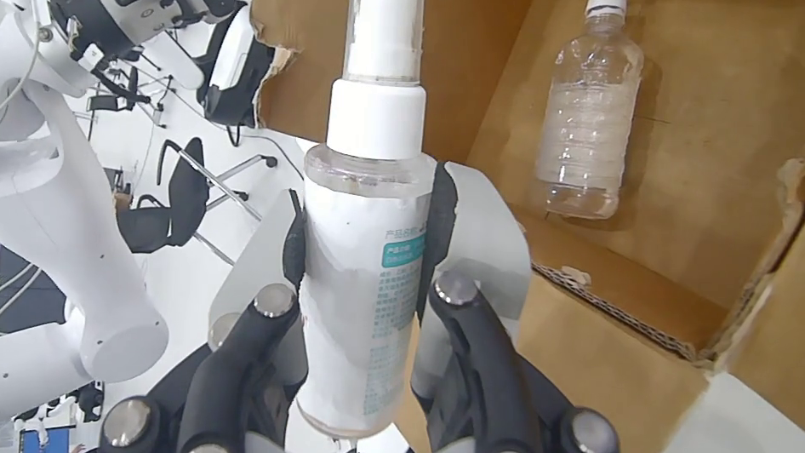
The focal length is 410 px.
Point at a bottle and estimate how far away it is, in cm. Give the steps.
Position in the image: (598, 71)
Edge pixels: (548, 96), (632, 111)
Apparent size = √((632 − 548)² + (111 − 96)²) = 85 px
Real size ≈ 6.6 cm
Depth = focal length × real size / apparent size = 410 × 6.6 / 85 = 31.8 cm
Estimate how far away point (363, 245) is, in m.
0.11
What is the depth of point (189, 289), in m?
3.06
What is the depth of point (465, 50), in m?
0.40
